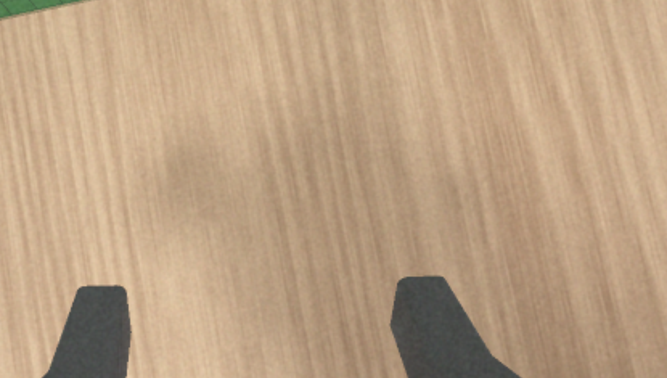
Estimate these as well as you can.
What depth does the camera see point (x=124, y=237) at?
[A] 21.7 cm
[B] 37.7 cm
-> [A] 21.7 cm
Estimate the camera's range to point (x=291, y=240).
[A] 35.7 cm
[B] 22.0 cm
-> [B] 22.0 cm
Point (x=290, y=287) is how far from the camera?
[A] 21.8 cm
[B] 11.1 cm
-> [A] 21.8 cm
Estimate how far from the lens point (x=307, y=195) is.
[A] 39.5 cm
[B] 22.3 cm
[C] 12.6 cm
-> [B] 22.3 cm
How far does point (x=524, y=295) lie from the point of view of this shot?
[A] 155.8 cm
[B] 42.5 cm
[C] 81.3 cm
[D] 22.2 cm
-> [D] 22.2 cm
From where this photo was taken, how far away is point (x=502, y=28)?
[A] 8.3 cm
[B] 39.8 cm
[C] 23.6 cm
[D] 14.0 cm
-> [C] 23.6 cm
